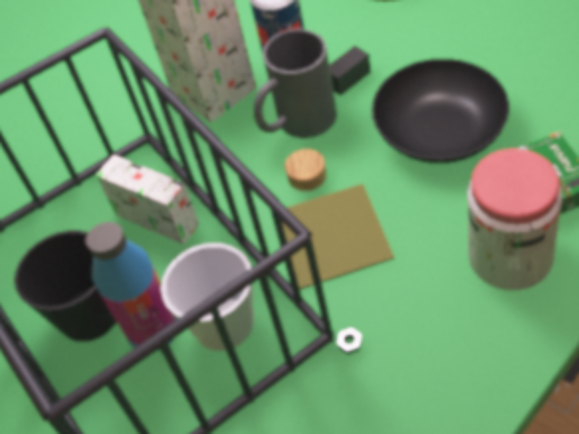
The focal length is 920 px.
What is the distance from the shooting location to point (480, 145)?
96.4 centimetres

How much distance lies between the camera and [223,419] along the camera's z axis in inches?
32.67

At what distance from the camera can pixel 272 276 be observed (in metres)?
0.909

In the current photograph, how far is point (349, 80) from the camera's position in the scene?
1.052 metres

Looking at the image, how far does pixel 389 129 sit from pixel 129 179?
0.279 metres

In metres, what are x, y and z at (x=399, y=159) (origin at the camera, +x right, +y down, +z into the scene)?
(0.119, -0.062, 0.988)

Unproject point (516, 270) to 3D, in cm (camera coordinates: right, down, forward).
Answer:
(20.8, 5.0, 83.6)

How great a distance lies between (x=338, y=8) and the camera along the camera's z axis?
1.148m

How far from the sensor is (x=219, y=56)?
1.008 m

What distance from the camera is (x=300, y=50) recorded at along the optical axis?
1.006m

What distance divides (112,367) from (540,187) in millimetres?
383

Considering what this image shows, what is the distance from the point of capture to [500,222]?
31.15 inches
